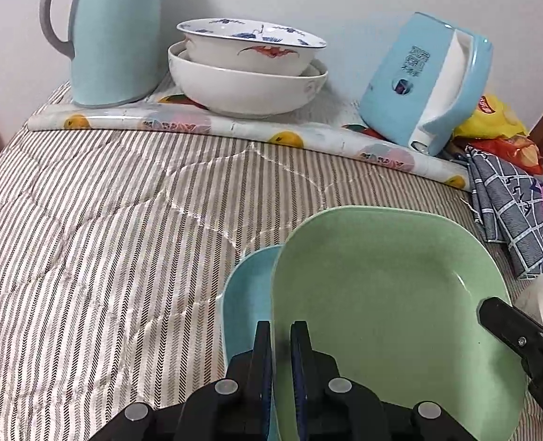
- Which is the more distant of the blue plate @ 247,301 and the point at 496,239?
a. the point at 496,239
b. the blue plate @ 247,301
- a
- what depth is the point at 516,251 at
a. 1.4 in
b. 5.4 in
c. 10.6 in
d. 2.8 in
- c
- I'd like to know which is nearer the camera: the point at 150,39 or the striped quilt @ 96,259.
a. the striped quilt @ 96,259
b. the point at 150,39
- a
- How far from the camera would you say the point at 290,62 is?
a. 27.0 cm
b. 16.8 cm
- a
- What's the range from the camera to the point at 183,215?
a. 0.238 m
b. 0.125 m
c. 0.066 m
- a
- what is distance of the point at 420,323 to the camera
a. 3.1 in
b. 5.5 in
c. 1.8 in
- b
